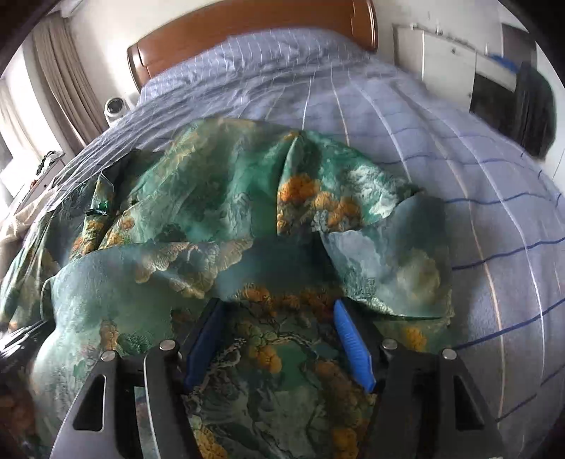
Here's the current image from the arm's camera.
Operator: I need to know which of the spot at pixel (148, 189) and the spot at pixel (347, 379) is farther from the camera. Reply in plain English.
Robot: As for the spot at pixel (148, 189) and the spot at pixel (347, 379), the farther away is the spot at pixel (148, 189).
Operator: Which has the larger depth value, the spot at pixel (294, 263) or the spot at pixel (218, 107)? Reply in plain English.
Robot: For the spot at pixel (294, 263) versus the spot at pixel (218, 107), the deeper object is the spot at pixel (218, 107).
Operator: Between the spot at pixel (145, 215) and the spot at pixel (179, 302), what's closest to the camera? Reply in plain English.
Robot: Of the spot at pixel (145, 215) and the spot at pixel (179, 302), the camera is closer to the spot at pixel (179, 302).
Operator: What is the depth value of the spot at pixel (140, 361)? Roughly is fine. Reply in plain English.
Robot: The camera sees the spot at pixel (140, 361) at a depth of 6 centimetres.
